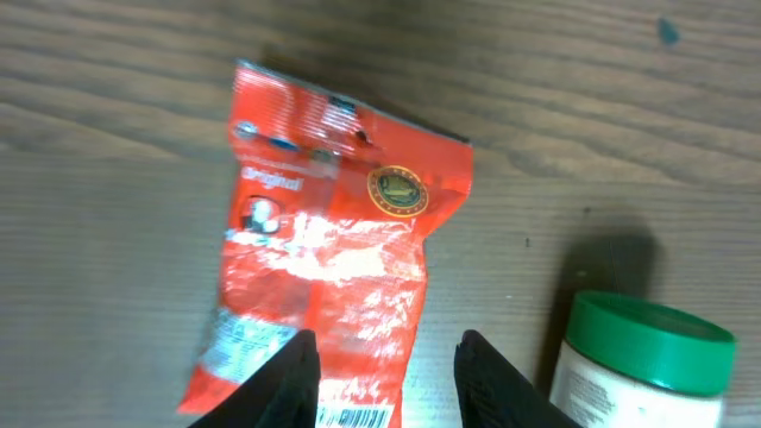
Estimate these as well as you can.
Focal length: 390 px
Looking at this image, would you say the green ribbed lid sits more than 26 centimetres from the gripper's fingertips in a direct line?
no
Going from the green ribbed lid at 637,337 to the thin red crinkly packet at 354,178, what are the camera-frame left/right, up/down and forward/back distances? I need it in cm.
12.2 centimetres to the left; 6.8 centimetres up; 0.3 centimetres forward
